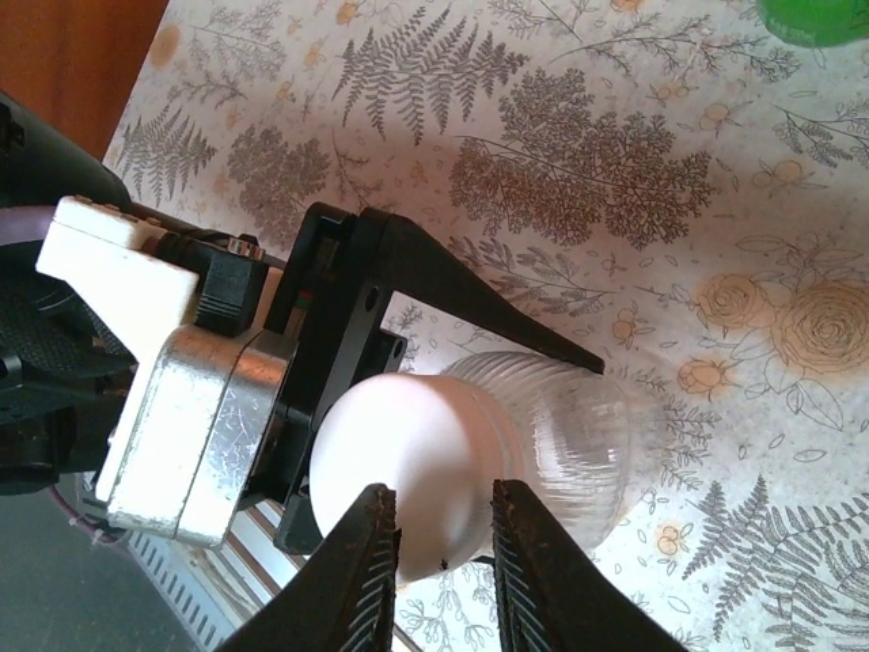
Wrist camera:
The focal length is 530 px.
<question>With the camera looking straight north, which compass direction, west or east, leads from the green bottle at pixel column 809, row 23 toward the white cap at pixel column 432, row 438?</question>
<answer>west</answer>
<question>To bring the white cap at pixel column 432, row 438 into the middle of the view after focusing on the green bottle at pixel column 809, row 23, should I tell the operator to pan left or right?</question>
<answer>left</answer>
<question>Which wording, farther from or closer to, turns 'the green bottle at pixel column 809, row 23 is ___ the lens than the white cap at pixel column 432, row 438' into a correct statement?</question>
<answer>farther from</answer>
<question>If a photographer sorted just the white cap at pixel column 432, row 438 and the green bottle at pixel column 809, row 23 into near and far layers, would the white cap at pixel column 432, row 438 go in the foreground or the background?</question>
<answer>the foreground</answer>
